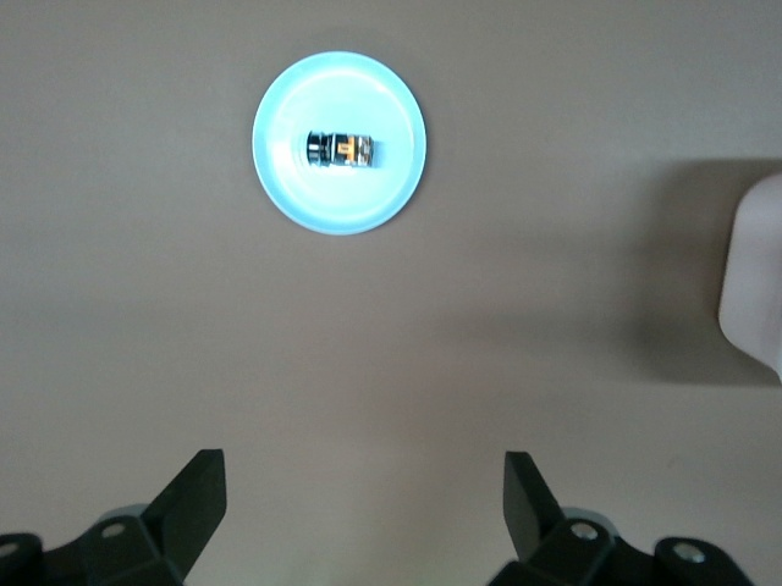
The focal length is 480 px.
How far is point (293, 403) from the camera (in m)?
0.58
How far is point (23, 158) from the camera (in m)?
0.53
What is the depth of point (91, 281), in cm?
56.0
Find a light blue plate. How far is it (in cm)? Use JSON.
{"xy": [330, 92], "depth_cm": 49.9}
